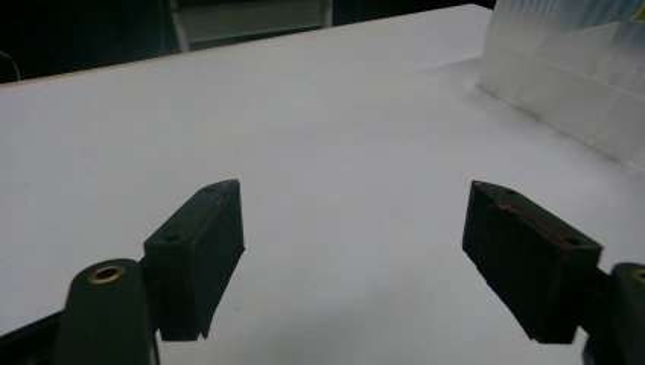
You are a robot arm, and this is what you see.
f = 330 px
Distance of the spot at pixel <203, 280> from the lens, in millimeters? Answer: Close to 71 mm.
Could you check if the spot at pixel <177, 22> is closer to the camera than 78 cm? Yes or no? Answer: no
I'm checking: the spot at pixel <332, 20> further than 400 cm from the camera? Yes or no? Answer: no
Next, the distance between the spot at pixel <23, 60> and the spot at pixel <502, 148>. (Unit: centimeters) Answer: Looks like 183.8 cm.
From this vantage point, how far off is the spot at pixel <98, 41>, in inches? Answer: 53.5 in or so.
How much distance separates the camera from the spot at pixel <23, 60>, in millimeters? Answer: It's about 1368 mm away.
